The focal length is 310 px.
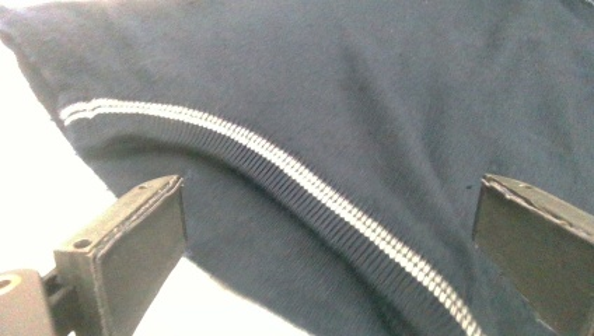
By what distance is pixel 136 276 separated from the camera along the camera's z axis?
0.236ft

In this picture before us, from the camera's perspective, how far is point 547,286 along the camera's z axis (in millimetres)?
70

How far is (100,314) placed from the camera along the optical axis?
60mm

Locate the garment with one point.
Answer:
[350,84]

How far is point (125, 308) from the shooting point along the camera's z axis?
0.220ft

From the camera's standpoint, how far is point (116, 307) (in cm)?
6.4

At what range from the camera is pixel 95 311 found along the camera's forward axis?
0.06 m
